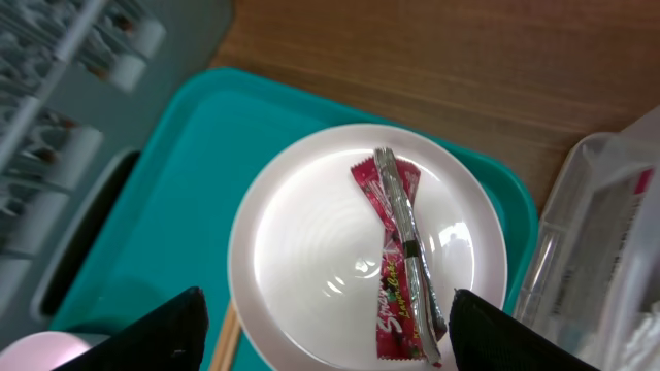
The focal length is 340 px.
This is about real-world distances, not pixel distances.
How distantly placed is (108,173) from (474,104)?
0.299 metres

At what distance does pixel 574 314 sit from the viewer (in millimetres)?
158

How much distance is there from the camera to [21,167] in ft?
0.715

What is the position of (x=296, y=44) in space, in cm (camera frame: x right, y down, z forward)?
(-2.8, -12.7, 30.4)

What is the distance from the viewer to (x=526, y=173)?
0.241 m

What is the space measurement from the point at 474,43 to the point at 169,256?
1.005ft

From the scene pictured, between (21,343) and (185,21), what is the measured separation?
27.4 centimetres

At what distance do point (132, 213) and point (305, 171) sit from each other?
160 mm

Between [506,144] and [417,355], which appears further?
[506,144]

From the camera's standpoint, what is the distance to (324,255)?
0.813ft

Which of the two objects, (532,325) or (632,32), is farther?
(632,32)

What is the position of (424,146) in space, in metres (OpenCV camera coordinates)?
(0.068, -0.026, 0.235)

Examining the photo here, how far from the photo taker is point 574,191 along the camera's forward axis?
0.691 ft

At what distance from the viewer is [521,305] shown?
0.210m

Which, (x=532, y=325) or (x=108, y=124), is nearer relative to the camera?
(x=532, y=325)

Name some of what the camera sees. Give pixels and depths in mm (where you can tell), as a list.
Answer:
- round white plate (308, 237): 252 mm
- red wrapper (397, 257)

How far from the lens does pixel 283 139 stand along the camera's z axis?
0.281 m

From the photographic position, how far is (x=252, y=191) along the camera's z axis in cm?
25.1
